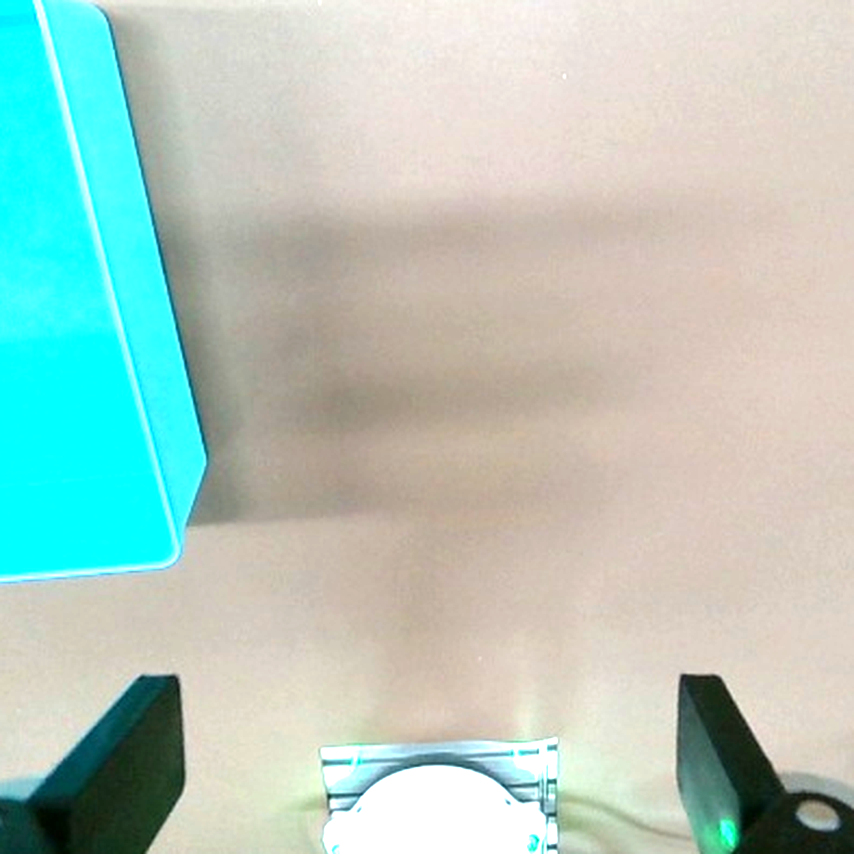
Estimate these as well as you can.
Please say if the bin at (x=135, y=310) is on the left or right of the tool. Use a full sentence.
Aligning the TCP with the bin at (x=135, y=310) requires a shift to the left.
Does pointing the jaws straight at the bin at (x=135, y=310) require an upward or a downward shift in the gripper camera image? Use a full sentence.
For pointing at the bin at (x=135, y=310), the required shift in the wrist image is up.
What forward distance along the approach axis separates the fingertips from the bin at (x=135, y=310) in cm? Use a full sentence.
The approach-axis offset between the TCP and the bin at (x=135, y=310) is 29.6cm.
